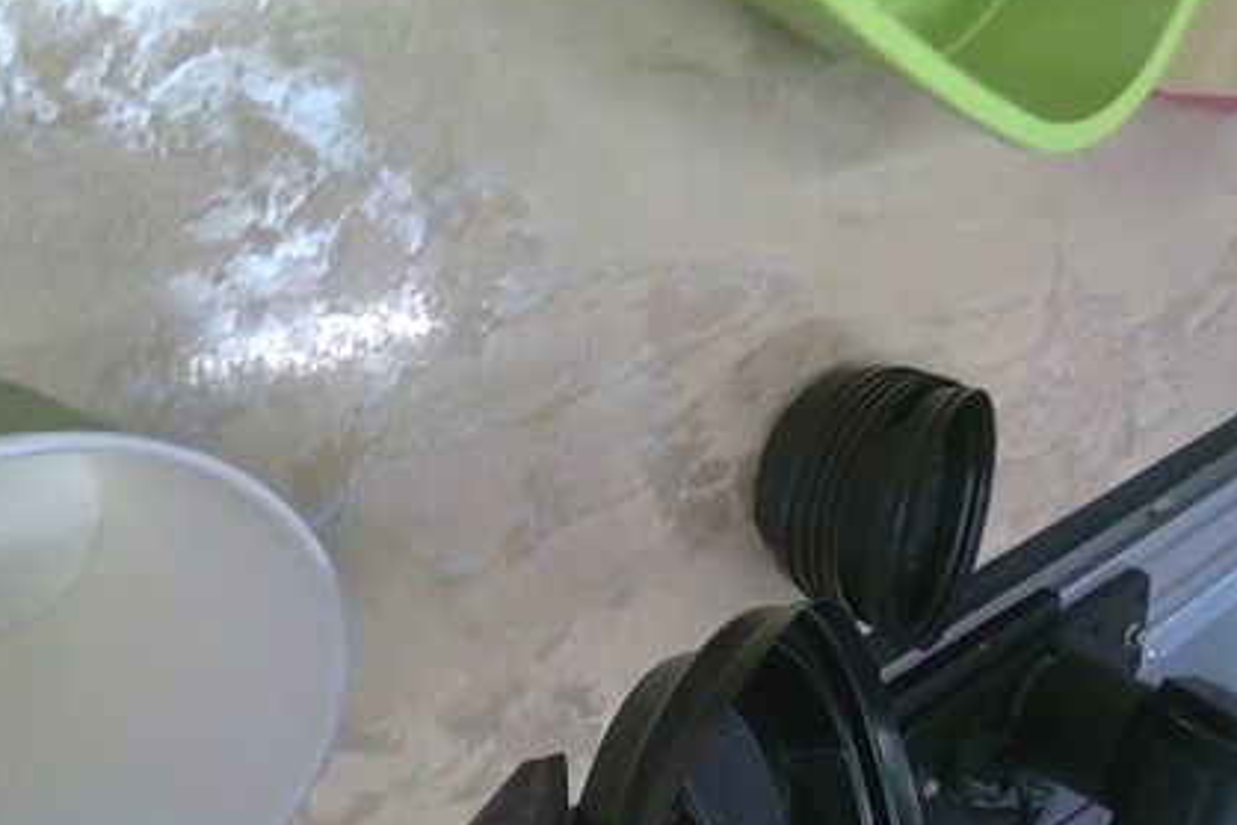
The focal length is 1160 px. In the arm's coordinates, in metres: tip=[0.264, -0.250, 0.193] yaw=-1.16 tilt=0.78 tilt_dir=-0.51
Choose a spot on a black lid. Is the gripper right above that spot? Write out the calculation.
Black lid: pixel (782, 811)
Going straight down, the gripper lands at: (160, 452)
Gap right in the picture ≈ 0.036 m
Gap up in the picture ≈ -0.022 m
Picture right, in the arm's axes = (cos(yaw), sin(yaw)) = (cos(-1.16), sin(-1.16)) = (0.399, -0.917)
Picture up, in the arm's axes = (-sin(yaw), cos(yaw)) = (0.917, 0.399)
Move = gap right × picture right + gap up × picture up = 0.036 × (0.399, -0.917) + (-0.022) × (0.917, 0.399) = (-0.006, -0.042) m
New position = tip + move = (0.264, -0.250) + (-0.006, -0.042) = (0.258, -0.292) m
Length of the move = √((-0.006)² + (-0.042)²) = 0.042 m
Lined up (within 0.02 m)? 0.042 ≥ 0.02, so no
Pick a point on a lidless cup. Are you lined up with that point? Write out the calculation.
Lidless cup: pixel (31, 708)
Going straight down, the gripper lands at: (160, 452)
Gap right in the picture ≈ -0.043 m
Gap up in the picture ≈ -0.043 m
Picture right, in the arm's axes = (cos(yaw), sin(yaw)) = (cos(-1.16), sin(-1.16)) = (0.399, -0.917)
Picture up, in the arm's axes = (-sin(yaw), cos(yaw)) = (0.917, 0.399)
Move = gap right × picture right + gap up × picture up = -0.043 × (0.399, -0.917) + (-0.043) × (0.917, 0.399) = (-0.057, 0.022) m
New position = tip + move = (0.264, -0.250) + (-0.057, 0.022) = (0.207, -0.228) m
Length of the move = √((-0.057)² + 0.022²) = 0.061 m
Lined up (within 0.02 m)? 0.061 ≥ 0.02, so no
